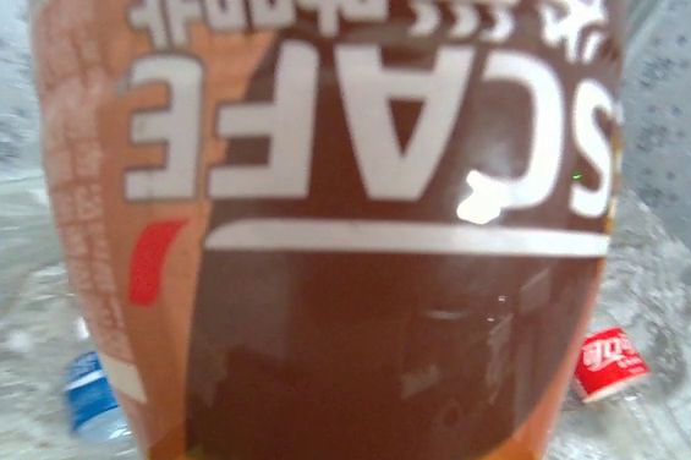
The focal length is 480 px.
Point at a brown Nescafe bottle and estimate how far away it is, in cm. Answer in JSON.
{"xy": [330, 208], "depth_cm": 4.3}
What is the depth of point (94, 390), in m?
0.310
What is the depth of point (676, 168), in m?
0.662
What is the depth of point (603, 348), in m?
0.414
